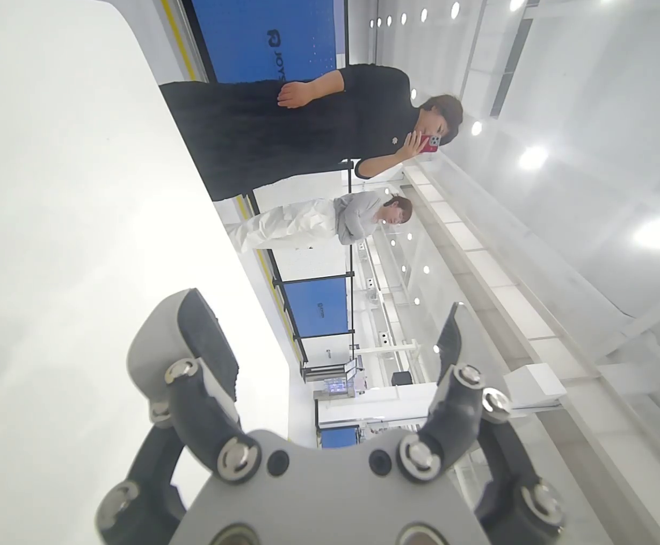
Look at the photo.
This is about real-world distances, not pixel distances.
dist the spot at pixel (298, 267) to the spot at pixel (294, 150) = 179.1 centimetres.
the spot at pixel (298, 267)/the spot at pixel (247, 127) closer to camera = The spot at pixel (247, 127).
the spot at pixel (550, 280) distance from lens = 256.7 centimetres.
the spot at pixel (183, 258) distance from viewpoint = 38.0 centimetres.
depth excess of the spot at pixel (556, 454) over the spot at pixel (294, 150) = 142.9 centimetres.
